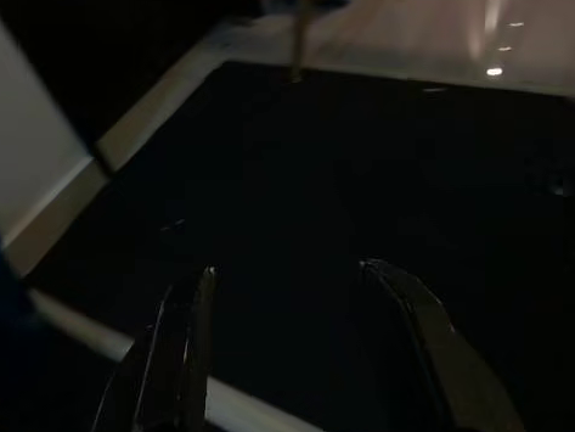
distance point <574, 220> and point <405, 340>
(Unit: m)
0.970 m.
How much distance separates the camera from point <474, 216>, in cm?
96.6 cm.
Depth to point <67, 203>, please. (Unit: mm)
1175 mm.
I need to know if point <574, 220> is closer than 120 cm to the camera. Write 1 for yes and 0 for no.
1
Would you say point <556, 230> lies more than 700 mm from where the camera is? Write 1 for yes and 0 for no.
1
